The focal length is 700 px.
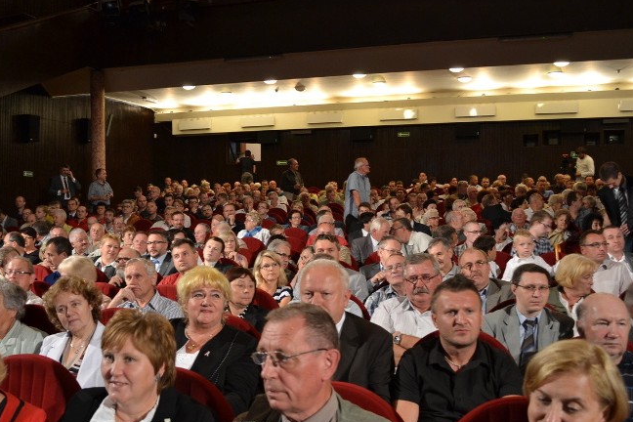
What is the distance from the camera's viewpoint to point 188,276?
3.16 m

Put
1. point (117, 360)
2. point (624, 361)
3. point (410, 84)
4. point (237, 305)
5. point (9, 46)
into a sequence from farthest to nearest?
point (410, 84), point (9, 46), point (237, 305), point (624, 361), point (117, 360)

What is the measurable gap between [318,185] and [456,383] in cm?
1578

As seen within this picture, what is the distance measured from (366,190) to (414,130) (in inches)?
342

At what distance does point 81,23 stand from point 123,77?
4.02 feet

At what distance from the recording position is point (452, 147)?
1747 centimetres

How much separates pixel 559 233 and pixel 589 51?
5102 mm

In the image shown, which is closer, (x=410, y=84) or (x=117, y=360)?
(x=117, y=360)

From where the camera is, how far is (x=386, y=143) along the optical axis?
1780 cm

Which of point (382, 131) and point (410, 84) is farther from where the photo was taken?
point (382, 131)

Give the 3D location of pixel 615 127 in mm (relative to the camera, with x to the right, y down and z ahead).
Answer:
(6749, -1877, 16225)

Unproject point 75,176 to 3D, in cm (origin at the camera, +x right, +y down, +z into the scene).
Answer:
(-510, -74, 1457)

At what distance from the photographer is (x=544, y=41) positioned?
10.9 m

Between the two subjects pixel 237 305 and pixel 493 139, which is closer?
pixel 237 305

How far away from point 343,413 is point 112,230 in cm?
779

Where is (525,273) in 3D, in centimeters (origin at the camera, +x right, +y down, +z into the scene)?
(104, 31, 355)

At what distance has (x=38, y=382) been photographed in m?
2.59

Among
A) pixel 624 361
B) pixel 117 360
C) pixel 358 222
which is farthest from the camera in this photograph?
pixel 358 222

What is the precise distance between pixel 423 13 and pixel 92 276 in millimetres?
8239

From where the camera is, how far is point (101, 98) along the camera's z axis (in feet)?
42.7

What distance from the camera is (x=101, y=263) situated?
6.16m

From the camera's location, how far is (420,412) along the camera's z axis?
2660 millimetres

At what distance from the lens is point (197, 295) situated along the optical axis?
3.03 meters
